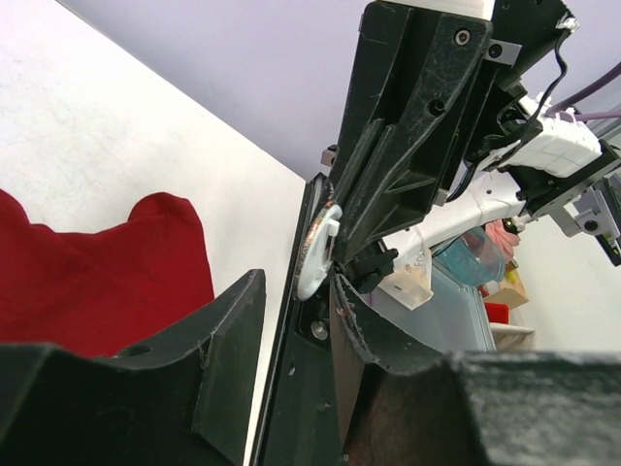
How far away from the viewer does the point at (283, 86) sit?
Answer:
72.1 centimetres.
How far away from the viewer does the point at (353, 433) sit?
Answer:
6.2 centimetres.
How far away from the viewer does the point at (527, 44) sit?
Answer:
22.6 centimetres.
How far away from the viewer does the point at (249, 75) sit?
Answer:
71.3 centimetres.
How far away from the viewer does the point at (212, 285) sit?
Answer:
48.9 centimetres.
